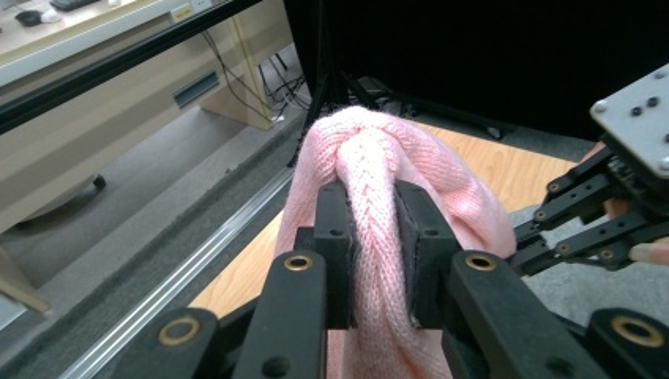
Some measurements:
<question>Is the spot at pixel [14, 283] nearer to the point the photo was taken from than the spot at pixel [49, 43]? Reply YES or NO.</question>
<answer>NO</answer>
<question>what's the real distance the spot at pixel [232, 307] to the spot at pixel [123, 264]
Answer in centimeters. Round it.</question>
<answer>108 cm</answer>
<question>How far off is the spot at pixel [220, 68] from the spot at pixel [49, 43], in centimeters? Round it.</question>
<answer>58 cm</answer>
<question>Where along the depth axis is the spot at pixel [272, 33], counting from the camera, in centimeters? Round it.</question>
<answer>160 cm</answer>
